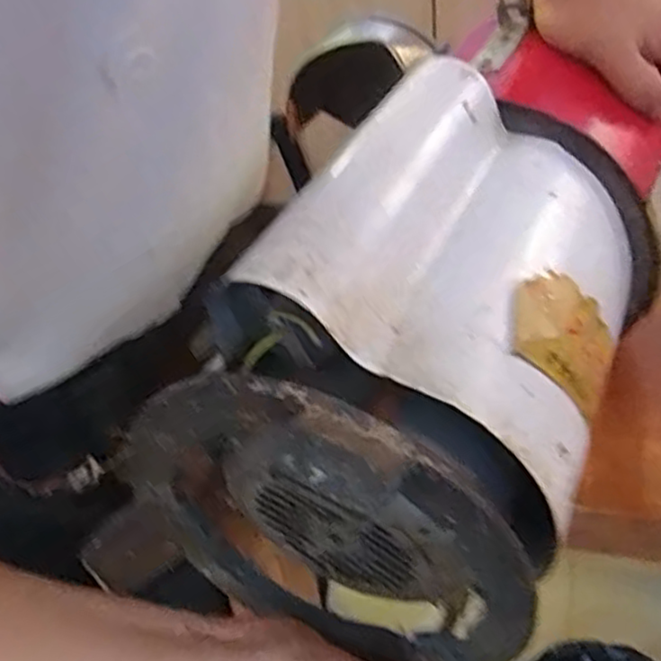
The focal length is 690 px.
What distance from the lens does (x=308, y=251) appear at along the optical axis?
0.280 metres

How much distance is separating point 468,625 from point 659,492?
0.171 metres

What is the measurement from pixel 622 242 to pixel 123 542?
1.083 ft

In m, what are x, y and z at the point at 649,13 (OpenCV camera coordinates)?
(0.192, -0.190, 0.415)

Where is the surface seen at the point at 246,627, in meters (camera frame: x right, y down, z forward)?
(-0.041, 0.146, 0.335)

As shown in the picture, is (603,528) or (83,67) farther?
(603,528)

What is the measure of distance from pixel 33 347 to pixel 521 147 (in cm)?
27.3

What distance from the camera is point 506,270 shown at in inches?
12.53

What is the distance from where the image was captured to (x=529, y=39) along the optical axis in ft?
1.459

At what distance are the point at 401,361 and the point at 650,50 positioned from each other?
0.284m

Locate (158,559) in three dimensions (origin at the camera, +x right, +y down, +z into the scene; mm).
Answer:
(-92, 123, 372)

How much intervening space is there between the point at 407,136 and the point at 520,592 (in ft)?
0.718

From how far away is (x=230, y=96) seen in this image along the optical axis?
0.327 m

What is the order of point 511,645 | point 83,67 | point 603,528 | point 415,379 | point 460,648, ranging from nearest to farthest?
point 83,67
point 415,379
point 511,645
point 460,648
point 603,528

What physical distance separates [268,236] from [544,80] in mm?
258

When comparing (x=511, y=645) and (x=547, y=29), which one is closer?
(x=511, y=645)

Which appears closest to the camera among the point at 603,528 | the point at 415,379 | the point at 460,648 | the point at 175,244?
the point at 415,379

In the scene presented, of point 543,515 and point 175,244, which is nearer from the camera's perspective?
point 543,515

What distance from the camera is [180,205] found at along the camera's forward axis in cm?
34.0

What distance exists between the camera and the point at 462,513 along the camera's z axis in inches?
10.04

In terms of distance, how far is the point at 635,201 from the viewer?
39.6cm

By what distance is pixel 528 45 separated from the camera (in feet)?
1.462

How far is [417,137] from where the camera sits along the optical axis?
34.6 cm
